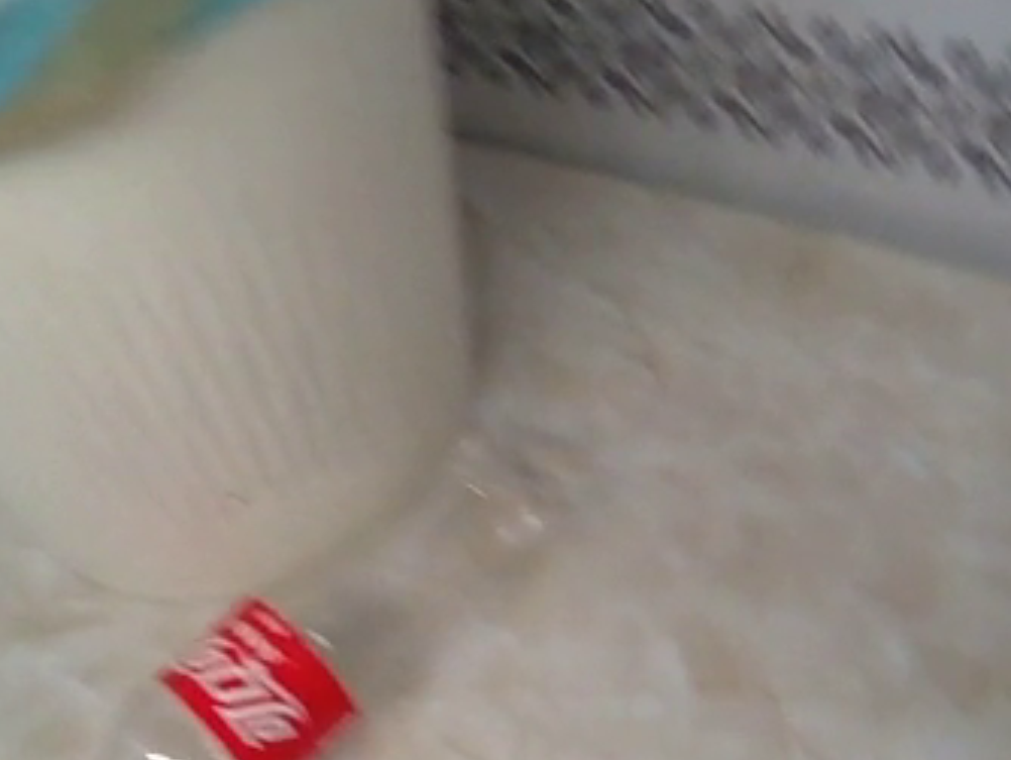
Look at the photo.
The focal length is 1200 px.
Prompt: Looking at the picture, what's the actual width of the red label at [252, 682]? Answer in a sentence.
Response: The real width of the red label at [252, 682] is roughly 57mm.

Prompt: The red label at [252, 682] is how far from the camera? Answer in a sentence.
Response: The distance from the camera to the red label at [252, 682] is 411mm.

